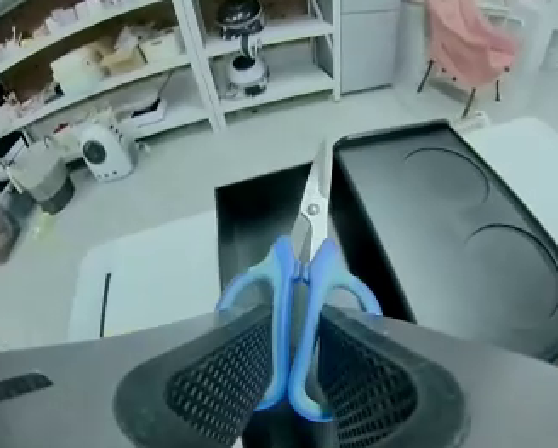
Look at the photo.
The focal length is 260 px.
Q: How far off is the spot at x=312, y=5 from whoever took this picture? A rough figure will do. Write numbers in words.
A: one hundred seventy-two centimetres
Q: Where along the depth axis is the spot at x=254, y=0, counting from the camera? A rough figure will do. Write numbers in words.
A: one hundred forty-one centimetres
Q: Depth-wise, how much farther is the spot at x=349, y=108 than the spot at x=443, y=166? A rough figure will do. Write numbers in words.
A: one hundred sixty-nine centimetres
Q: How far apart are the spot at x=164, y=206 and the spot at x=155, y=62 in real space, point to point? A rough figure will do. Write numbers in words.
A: ninety-eight centimetres
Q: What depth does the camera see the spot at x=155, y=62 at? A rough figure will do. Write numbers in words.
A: one hundred forty-six centimetres
